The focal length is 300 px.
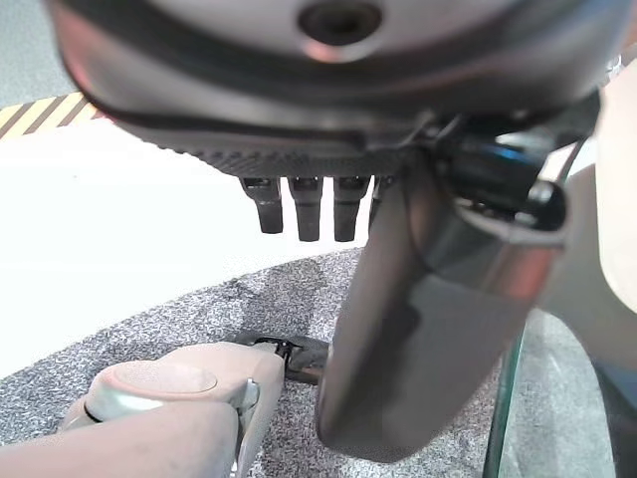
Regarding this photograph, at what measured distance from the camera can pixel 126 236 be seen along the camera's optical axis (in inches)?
19.56

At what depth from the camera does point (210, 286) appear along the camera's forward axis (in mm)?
495

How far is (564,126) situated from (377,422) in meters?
0.07

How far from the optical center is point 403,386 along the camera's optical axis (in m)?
0.06

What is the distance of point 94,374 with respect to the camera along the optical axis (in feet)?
1.42

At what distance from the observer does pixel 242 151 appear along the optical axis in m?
0.06

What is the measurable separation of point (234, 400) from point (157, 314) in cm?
32.9

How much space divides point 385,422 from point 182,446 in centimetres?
12.3

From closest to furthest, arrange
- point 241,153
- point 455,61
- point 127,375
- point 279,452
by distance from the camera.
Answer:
point 455,61, point 241,153, point 127,375, point 279,452

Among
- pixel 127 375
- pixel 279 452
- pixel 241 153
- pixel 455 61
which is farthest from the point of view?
pixel 279 452

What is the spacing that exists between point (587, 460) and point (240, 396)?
64.8 cm

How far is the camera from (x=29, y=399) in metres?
0.41

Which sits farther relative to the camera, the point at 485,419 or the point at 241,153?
the point at 485,419

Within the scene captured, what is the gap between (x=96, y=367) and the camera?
0.43 meters

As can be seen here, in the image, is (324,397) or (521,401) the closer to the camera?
(324,397)

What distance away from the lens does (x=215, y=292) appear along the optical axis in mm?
493

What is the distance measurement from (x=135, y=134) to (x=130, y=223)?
0.53 m

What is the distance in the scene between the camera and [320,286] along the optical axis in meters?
0.53

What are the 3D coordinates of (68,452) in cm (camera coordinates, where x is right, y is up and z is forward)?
(-9.3, -7.1, 10.5)

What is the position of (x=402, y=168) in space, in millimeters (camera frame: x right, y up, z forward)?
(14, 17, 61)

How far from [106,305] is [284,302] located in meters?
0.27

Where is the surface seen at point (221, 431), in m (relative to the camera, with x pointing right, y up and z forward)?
(-0.064, -0.104, 0.176)

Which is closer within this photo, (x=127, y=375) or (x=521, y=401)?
(x=127, y=375)
